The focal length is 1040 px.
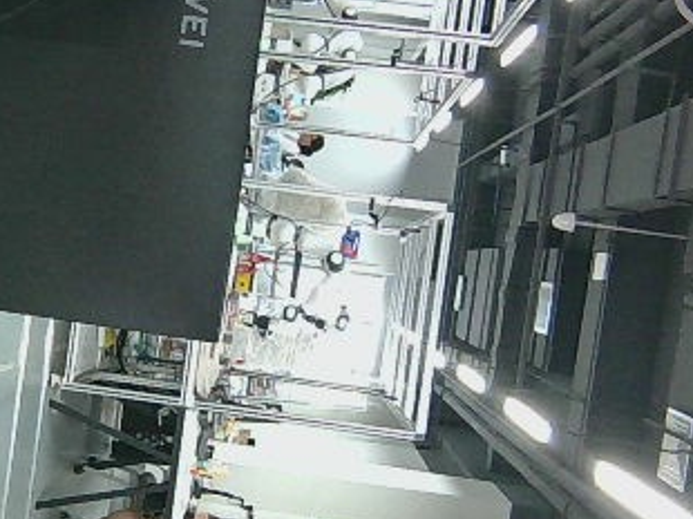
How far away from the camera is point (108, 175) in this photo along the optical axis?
0.772 metres

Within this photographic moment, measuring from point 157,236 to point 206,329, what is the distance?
3.26 inches

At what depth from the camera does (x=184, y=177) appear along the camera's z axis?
77.3 cm

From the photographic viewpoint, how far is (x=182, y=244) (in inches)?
30.69

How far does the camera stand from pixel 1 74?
2.519ft

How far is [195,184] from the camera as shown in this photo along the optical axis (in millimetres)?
774

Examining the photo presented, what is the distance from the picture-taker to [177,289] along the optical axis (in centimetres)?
78.0

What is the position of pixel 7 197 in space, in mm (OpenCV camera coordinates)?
(-258, -48, 773)

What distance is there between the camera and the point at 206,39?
0.762 metres

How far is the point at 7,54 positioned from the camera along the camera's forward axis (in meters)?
0.767

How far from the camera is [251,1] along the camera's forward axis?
0.761 metres

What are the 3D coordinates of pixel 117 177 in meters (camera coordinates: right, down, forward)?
(-0.172, -0.062, 0.772)

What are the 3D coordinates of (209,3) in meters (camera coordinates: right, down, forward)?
(-0.100, -0.186, 0.759)
